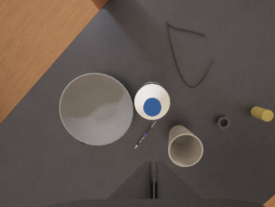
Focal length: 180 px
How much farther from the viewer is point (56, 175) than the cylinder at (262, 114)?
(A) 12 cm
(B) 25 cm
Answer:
A
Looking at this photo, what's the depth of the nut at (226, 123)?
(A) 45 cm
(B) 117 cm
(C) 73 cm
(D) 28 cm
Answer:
A
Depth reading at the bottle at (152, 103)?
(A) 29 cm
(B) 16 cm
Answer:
A
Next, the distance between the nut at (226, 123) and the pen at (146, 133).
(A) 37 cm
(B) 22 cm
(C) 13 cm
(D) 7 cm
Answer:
B
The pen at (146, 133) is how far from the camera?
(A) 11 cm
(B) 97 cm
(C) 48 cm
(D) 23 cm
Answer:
C
